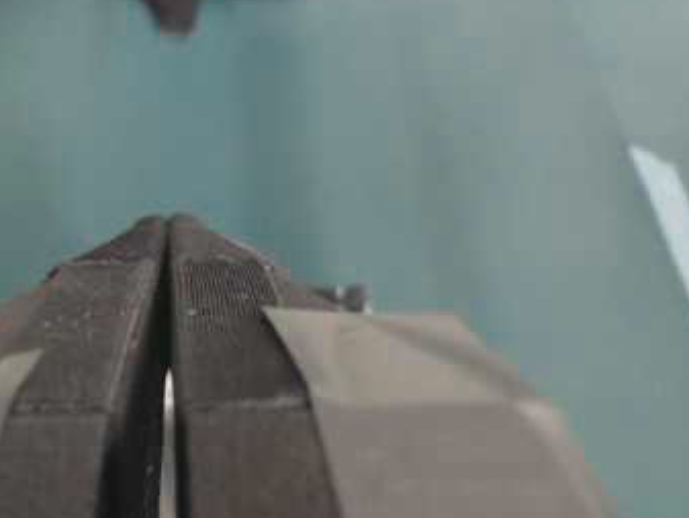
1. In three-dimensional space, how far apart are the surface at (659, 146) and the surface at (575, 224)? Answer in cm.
6.9 cm
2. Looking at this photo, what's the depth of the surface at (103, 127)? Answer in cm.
60.6 cm
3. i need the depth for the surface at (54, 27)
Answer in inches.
26.3 in
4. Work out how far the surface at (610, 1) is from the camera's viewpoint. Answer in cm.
68.2 cm
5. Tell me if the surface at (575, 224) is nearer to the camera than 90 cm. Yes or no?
yes
